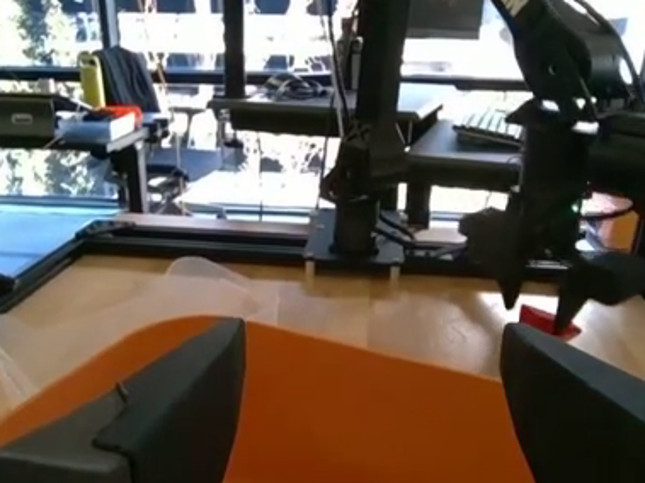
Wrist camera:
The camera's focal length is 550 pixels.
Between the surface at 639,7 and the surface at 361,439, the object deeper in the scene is the surface at 639,7.
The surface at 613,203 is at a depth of twenty inches.
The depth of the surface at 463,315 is twenty-five inches.
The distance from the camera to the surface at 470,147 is forty-seven inches.
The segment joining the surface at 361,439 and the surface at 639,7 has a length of one hundred forty-five inches.
